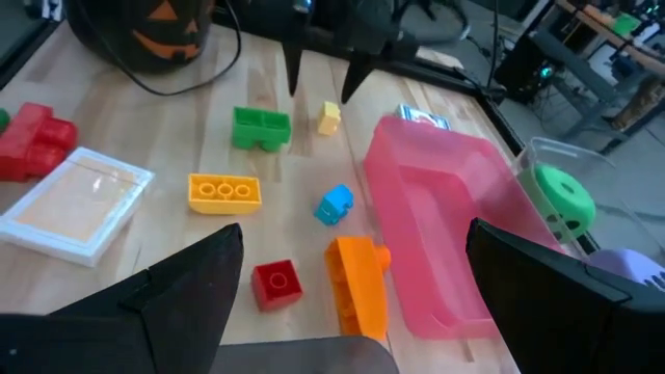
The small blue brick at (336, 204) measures 3 centimetres across.
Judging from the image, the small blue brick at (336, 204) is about 4 centimetres long.
